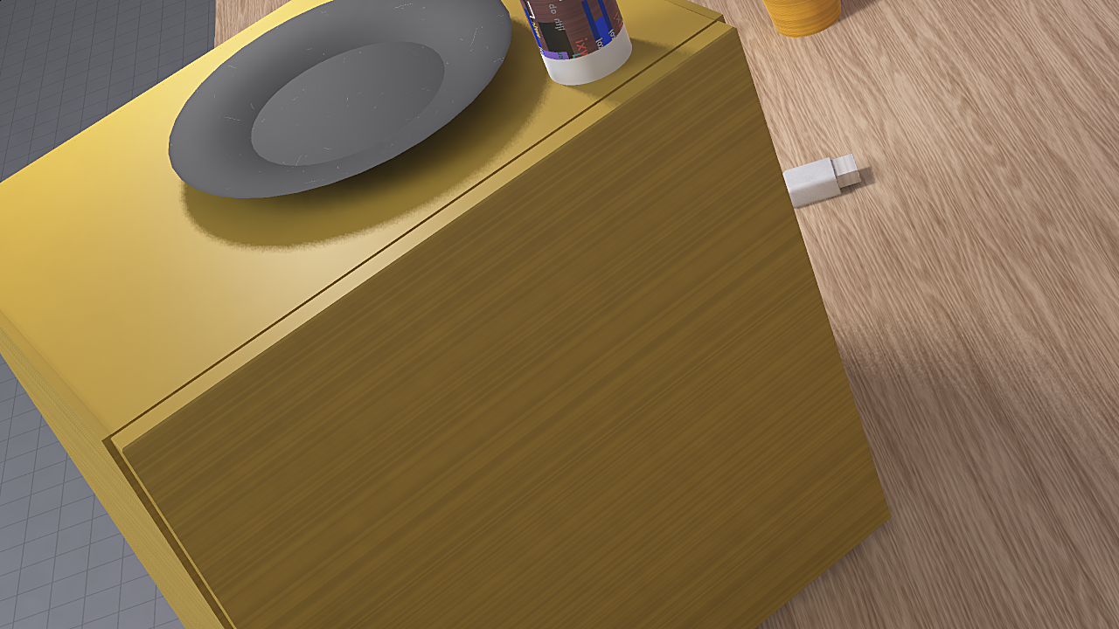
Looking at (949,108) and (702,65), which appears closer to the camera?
(702,65)

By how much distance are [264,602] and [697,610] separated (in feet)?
0.90

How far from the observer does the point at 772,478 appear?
1040 millimetres

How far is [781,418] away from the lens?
1027 mm

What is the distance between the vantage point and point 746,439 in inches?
40.04

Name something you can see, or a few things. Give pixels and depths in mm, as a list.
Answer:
- plug (820,179): 1362 mm

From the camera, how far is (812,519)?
3.516 feet

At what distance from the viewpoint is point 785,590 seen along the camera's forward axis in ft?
3.55

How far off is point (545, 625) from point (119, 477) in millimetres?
245

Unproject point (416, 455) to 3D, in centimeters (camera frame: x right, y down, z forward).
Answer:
(-6.8, 6.7, 89.5)

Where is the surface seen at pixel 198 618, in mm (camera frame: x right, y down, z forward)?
(-196, 165, 1023)

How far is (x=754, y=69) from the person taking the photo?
1539 millimetres

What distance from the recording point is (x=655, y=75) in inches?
35.29

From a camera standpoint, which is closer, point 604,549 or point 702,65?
point 702,65

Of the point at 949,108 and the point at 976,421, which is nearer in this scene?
the point at 976,421

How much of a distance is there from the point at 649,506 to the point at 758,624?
0.13 meters

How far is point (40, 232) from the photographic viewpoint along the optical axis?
976 mm

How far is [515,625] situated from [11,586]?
1.62 meters
